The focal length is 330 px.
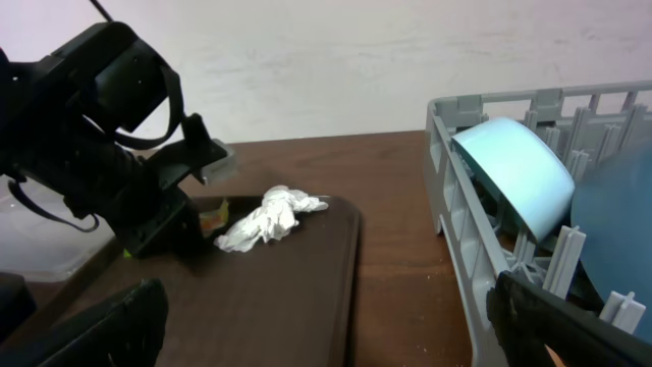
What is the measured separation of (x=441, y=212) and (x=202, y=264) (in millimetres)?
259

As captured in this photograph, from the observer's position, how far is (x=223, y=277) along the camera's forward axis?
0.338 metres

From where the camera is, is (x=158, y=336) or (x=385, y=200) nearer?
(x=158, y=336)

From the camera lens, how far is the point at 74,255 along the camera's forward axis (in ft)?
1.308

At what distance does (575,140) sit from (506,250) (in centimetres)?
19.0

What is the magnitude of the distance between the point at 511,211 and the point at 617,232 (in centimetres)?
8.0

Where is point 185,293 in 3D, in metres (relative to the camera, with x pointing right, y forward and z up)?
(-0.136, 0.326, -0.110)

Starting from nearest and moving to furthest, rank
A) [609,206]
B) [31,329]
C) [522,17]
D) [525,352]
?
1. [525,352]
2. [609,206]
3. [31,329]
4. [522,17]

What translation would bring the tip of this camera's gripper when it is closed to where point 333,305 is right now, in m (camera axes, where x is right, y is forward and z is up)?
(0.010, 0.197, -0.074)

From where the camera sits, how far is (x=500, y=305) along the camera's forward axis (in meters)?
0.091

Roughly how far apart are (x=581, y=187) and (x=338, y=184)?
28.2 cm

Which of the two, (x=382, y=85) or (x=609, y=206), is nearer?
(x=609, y=206)

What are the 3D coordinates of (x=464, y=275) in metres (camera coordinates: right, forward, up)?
(0.105, 0.245, -0.070)

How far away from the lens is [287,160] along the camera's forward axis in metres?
0.558

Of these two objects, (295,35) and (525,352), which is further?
(295,35)

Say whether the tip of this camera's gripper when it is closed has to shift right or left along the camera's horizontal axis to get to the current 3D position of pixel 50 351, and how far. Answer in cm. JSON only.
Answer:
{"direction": "left", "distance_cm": 4.8}

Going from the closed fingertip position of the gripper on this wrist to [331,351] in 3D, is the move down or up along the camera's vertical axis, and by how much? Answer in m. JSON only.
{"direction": "down", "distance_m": 0.096}

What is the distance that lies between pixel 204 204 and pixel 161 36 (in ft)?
1.057

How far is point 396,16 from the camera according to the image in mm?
506

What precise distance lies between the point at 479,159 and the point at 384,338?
6.51 inches

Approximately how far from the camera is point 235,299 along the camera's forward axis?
0.312 meters

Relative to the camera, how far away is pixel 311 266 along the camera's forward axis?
33.6 centimetres

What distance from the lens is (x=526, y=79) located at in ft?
1.732

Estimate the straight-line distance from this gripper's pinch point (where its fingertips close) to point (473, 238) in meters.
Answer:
0.177

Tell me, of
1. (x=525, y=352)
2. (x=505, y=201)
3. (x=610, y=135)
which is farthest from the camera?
(x=610, y=135)

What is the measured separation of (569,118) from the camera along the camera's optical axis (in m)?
0.406

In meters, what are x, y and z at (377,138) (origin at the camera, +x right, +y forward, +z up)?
(0.096, 0.586, 0.077)
